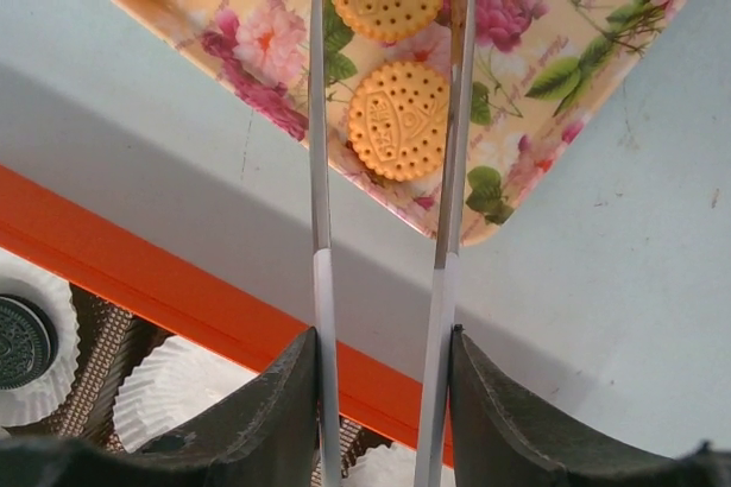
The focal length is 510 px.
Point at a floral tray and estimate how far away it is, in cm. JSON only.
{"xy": [559, 46], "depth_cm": 21.5}
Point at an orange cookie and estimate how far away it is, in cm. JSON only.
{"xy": [398, 109], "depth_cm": 21.2}
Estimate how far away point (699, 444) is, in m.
0.271
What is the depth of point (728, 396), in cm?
26.3
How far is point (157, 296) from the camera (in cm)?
20.0
